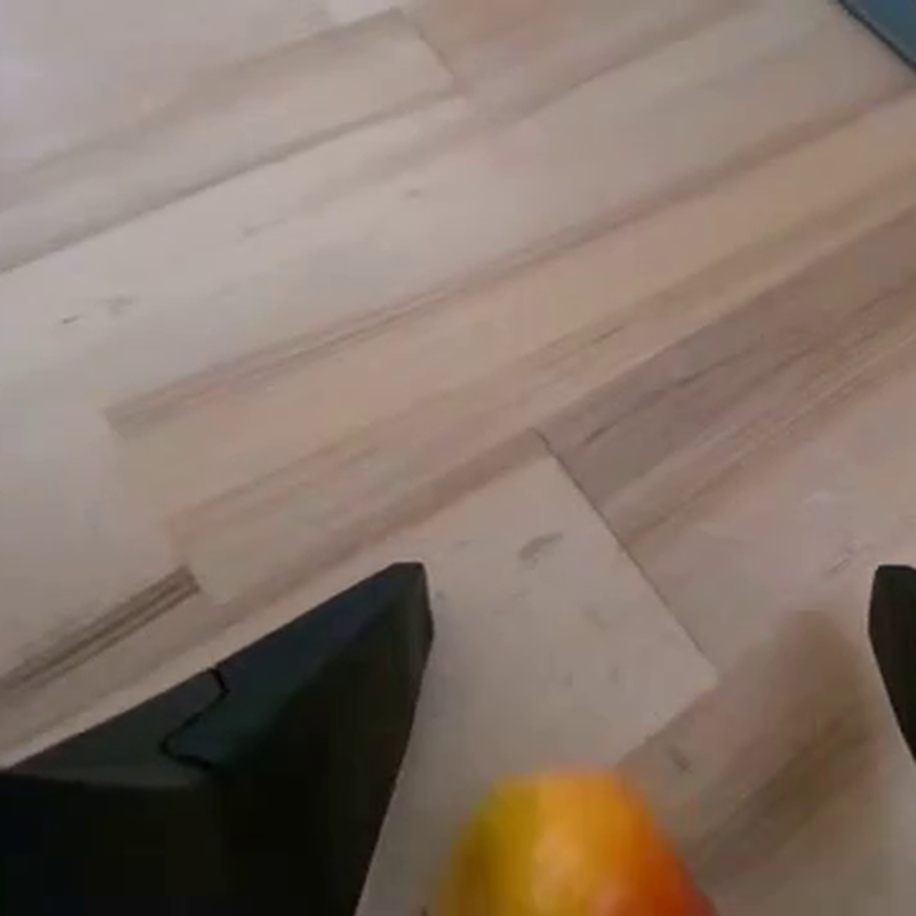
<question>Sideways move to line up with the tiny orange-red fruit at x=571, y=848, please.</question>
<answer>Left by 11 millimetres.</answer>
